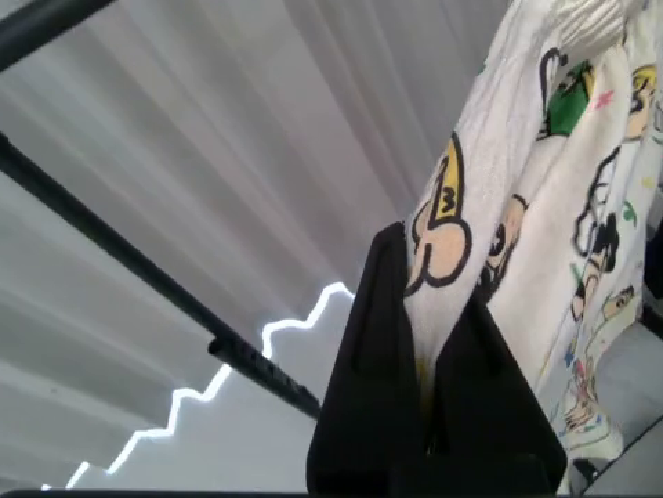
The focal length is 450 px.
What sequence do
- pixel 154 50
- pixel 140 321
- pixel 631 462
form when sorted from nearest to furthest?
pixel 631 462
pixel 154 50
pixel 140 321

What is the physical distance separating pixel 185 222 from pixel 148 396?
63.6 centimetres

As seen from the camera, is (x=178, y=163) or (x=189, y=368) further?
(x=189, y=368)

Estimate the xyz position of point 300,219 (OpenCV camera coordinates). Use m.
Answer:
(-0.096, -0.092, 1.423)

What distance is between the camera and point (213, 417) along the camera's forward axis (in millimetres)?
1375

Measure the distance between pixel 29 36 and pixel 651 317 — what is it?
1223 millimetres

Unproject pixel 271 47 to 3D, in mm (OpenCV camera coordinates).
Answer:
(-142, -478, 1080)

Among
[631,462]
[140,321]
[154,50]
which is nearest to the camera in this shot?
[631,462]

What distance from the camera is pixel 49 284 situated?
3.763 ft

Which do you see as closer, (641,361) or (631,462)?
(631,462)

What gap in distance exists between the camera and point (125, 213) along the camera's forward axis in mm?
1146

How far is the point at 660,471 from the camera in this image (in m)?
0.681

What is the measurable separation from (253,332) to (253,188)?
503 millimetres

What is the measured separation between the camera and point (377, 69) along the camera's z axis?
1.244 meters

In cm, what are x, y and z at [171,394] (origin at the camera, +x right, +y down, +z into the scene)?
(-51.0, 47.0, 147.9)

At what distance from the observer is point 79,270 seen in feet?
3.812

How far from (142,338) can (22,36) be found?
3.871 feet

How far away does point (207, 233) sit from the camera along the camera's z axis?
50.93 inches

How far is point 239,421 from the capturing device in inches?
52.43

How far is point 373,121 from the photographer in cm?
134.5

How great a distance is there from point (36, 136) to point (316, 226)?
771mm

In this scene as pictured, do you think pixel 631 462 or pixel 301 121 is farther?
pixel 301 121

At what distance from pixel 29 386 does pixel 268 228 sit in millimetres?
764
